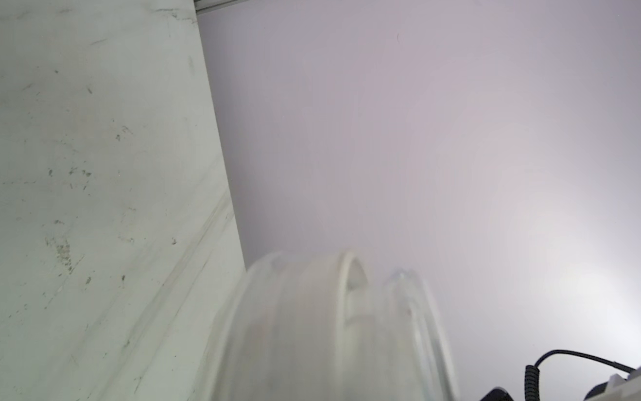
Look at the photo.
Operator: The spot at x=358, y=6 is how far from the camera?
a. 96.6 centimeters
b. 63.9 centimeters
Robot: b
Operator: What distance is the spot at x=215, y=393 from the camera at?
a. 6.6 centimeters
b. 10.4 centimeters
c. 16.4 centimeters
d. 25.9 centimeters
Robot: b
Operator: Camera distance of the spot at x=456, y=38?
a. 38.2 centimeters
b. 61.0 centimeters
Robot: b
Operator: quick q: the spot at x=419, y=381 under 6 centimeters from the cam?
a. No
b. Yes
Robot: a
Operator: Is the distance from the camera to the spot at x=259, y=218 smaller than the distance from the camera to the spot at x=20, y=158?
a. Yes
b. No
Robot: b
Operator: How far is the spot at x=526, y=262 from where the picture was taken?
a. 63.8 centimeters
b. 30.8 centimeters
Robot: a
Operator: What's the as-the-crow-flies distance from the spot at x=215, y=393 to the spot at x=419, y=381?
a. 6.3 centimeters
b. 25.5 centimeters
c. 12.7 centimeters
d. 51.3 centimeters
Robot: a
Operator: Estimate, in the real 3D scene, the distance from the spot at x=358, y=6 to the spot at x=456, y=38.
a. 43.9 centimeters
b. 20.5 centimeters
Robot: b
